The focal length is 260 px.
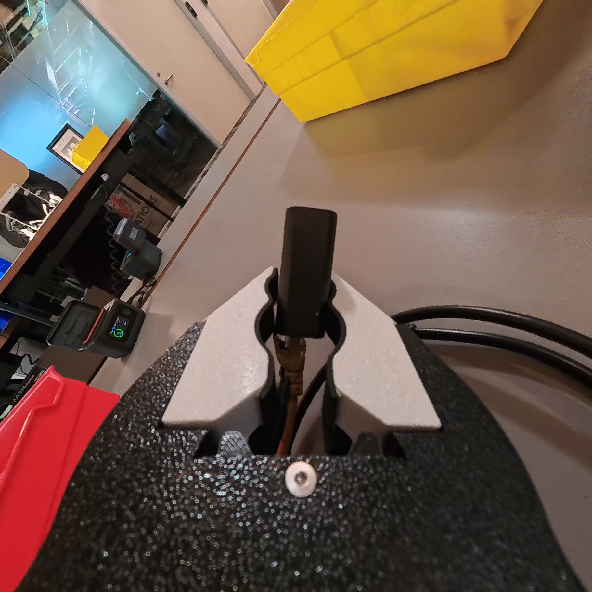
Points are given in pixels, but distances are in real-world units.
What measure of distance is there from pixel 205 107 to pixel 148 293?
13.749 ft

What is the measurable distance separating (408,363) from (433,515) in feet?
0.129

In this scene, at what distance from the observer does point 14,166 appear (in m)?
1.181

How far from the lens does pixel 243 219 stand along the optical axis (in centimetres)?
36.8

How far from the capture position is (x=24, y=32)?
8.385 ft

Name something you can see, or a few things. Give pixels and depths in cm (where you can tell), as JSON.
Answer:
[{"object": "switch", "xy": [307, 265], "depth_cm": 10.1}, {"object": "black power station", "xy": [94, 326], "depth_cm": 38.3}, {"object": "red bin", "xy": [30, 458], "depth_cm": 14.4}, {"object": "orange-brown cord", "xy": [291, 374]}, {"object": "yellow bin", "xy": [391, 43], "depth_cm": 22.3}]

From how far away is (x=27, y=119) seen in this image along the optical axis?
2.664m

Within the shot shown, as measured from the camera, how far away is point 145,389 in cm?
7.1

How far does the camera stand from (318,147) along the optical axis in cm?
32.6

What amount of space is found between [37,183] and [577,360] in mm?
2429

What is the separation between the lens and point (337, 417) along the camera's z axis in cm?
7.3

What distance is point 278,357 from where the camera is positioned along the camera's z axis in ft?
0.376

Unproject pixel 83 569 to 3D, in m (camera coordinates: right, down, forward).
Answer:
(-0.032, 0.041, 0.039)

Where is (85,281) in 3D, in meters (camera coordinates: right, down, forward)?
(-1.421, -0.102, 1.781)

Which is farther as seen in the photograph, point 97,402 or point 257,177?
point 257,177

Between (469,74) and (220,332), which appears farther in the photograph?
(469,74)

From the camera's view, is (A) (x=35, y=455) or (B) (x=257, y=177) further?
(B) (x=257, y=177)

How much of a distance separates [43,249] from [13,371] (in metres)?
0.631
